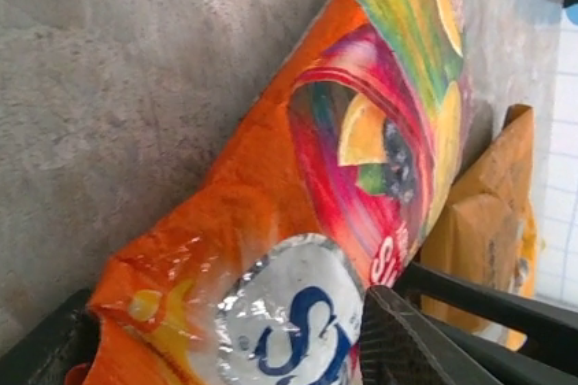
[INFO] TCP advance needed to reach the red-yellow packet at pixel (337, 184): 0.9in.
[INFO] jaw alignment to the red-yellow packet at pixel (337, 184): 0.8in right, 0.5in up.
